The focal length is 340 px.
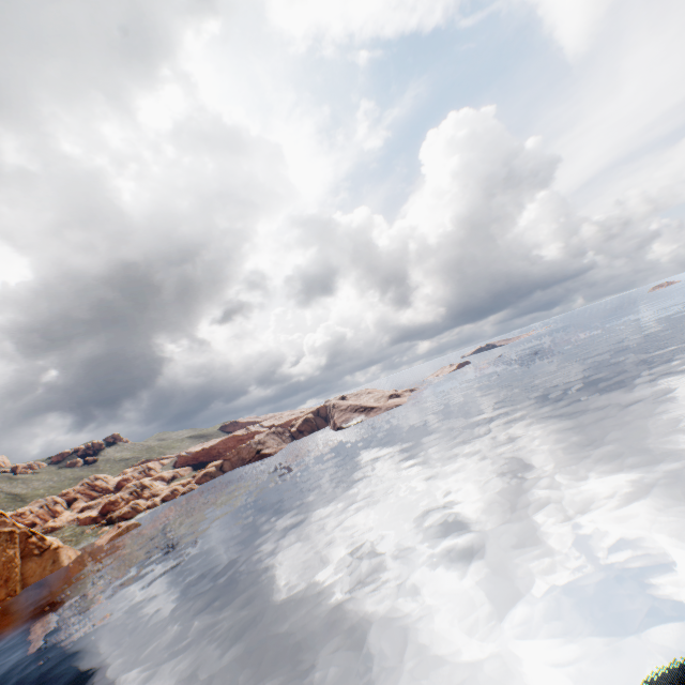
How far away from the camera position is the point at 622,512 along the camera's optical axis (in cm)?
2620

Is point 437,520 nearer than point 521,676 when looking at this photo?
No

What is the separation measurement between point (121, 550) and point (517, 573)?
79.8m

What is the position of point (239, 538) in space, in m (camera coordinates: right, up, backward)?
(-15.67, -29.80, -51.97)

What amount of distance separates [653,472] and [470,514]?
16009 mm

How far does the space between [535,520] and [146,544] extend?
73.3 meters

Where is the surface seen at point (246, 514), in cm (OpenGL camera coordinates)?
(-1776, -3185, -6350)

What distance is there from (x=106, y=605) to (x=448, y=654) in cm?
4860

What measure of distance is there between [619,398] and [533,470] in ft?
79.6

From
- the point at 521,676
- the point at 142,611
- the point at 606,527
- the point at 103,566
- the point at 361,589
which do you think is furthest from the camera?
the point at 103,566

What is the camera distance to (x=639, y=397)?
159ft

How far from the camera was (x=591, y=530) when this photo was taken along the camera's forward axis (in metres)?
25.5

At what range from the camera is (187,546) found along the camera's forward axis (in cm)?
5753

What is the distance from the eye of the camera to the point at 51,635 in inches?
1676

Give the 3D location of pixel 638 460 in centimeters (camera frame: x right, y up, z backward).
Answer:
(2800, -1119, -3241)

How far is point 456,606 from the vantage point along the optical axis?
75.7ft

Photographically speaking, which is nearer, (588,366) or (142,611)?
(142,611)

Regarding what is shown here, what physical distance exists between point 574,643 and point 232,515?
61615mm

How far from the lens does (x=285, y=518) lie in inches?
2095

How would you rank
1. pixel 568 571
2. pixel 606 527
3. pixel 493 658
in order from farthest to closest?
pixel 606 527
pixel 568 571
pixel 493 658

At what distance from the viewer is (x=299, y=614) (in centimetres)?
2842

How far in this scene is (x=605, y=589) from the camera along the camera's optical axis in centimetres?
2016
